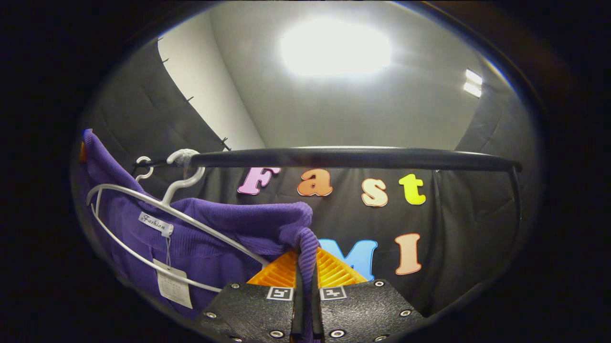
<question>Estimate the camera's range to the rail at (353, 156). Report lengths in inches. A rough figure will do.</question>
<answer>The camera is separated from the rail at (353, 156) by 4 in.</answer>
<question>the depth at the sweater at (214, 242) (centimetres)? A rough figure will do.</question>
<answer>The sweater at (214, 242) lies at roughly 12 cm from the camera.</answer>
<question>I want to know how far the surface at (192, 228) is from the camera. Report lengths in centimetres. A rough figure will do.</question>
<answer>Along the camera's viewing axis, the surface at (192, 228) is 12 cm out.</answer>
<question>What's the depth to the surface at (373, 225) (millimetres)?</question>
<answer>Along the camera's viewing axis, the surface at (373, 225) is 762 mm out.</answer>
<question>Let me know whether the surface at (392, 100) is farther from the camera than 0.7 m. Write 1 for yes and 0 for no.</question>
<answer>1</answer>
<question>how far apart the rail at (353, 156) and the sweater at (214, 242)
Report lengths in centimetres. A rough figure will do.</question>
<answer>The direct distance between the rail at (353, 156) and the sweater at (214, 242) works out to 16 cm.</answer>
